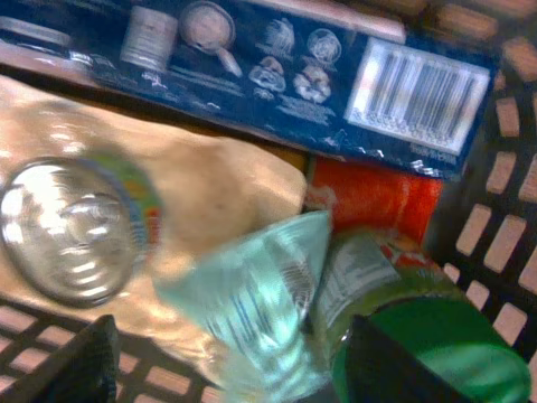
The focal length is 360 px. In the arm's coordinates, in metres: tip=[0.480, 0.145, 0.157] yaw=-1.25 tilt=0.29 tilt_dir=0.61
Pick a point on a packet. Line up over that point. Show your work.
Packet: at (243, 294)
Going straight down, the gripper lands at: (246, 259)
Gap right in the image ≈ -0.001 m
Gap up in the image ≈ -0.015 m
Image right, in the arm's axes = (cos(yaw), sin(yaw)) = (cos(-1.25), sin(-1.25)) = (0.315, -0.949)
Image up, in the arm's axes = (-sin(yaw), cos(yaw)) = (0.949, 0.315)
Move = gap right × image right + gap up × image up = -0.001 × (0.315, -0.949) + (-0.015) × (0.949, 0.315) = (-0.015, -0.004) m
Target = tip + move = (0.480, 0.145) + (-0.015, -0.004) = (0.465, 0.141) m
Distance to move = √((-0.015)² + (-0.004)²) = 0.016 m
Lined up already (within 0.02 m)? 0.016 < 0.02, so yes
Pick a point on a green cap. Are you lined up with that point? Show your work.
Green cap: at (440, 328)
Going straight down, the gripper lands at: (246, 259)
Gap right in the image ≈ 0.068 m
Gap up in the image ≈ -0.012 m
Image right, in the arm's axes = (cos(yaw), sin(yaw)) = (cos(-1.25), sin(-1.25)) = (0.315, -0.949)
Image up, in the arm's axes = (-sin(yaw), cos(yaw)) = (0.949, 0.315)
Move = gap right × image right + gap up × image up = 0.068 × (0.315, -0.949) + (-0.012) × (0.949, 0.315) = (0.010, -0.068) m
Target = tip + move = (0.480, 0.145) + (0.010, -0.068) = (0.490, 0.077) m
Distance to move = √(0.010² + (-0.068)²) = 0.069 m
Lined up (within 0.02 m)? 0.069 ≥ 0.02, so no
